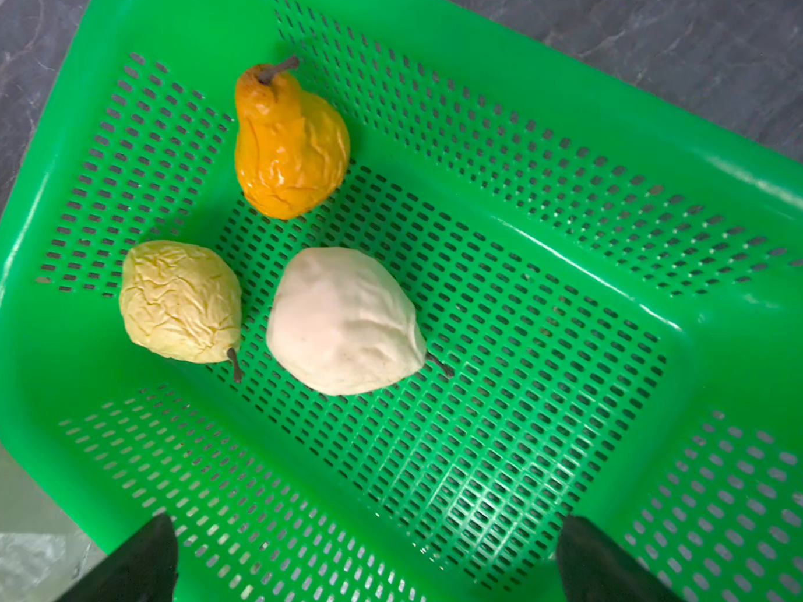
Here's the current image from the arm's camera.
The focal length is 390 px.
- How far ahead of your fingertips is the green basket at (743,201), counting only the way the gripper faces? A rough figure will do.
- 7 cm
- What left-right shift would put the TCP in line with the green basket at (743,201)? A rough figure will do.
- Right by 12 cm
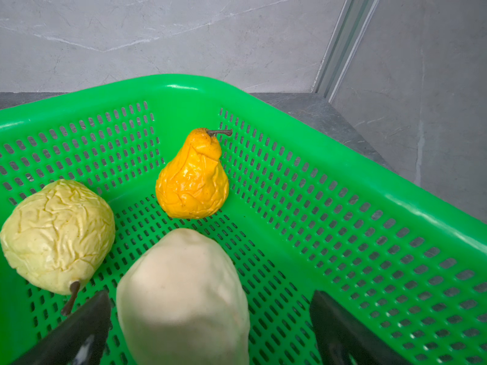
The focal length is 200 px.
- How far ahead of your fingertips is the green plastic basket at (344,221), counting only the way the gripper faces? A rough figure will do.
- 5 cm
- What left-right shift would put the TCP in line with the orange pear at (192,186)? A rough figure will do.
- Left by 2 cm
